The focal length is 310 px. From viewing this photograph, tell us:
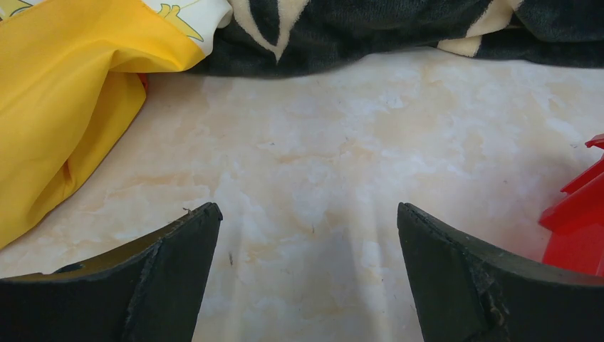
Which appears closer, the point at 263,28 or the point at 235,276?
the point at 235,276

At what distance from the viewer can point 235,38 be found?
0.823ft

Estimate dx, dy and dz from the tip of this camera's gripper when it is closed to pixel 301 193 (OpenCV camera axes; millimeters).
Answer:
(-4, -4, 66)

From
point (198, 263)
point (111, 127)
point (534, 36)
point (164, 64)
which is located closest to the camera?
point (198, 263)

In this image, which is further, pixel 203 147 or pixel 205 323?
pixel 203 147

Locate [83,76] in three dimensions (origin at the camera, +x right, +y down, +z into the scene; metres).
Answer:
(-0.131, -0.055, 0.178)

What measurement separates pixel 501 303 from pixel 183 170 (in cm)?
21.4

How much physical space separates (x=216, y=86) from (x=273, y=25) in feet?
0.258

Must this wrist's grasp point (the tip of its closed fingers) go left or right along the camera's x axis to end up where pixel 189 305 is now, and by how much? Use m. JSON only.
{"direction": "left", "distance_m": 0.043}

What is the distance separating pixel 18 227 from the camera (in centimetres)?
19.4

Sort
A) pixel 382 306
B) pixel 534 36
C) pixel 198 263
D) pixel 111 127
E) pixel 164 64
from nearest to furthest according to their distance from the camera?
1. pixel 198 263
2. pixel 382 306
3. pixel 164 64
4. pixel 111 127
5. pixel 534 36

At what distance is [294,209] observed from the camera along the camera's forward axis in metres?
0.210

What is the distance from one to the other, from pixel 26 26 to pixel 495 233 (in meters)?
0.313

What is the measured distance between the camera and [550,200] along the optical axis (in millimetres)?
203

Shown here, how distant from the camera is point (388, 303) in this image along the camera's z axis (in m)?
0.177

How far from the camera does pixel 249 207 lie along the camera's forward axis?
8.36 inches

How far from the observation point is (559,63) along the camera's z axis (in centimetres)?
26.1

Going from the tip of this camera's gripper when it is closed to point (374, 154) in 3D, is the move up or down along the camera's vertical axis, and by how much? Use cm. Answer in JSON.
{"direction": "up", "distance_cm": 3.1}

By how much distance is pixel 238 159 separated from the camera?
0.233m

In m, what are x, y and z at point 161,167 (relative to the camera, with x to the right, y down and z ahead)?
(-0.111, -0.003, 0.233)

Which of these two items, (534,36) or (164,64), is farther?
(534,36)

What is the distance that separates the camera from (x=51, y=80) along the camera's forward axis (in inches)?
7.02

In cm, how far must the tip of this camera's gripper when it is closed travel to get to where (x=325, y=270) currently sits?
5.8

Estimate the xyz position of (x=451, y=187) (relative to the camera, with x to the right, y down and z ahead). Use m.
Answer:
(0.100, 0.011, 0.212)

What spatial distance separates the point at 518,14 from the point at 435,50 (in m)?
0.068

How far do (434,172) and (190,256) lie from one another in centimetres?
17.3

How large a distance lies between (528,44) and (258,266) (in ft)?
0.928
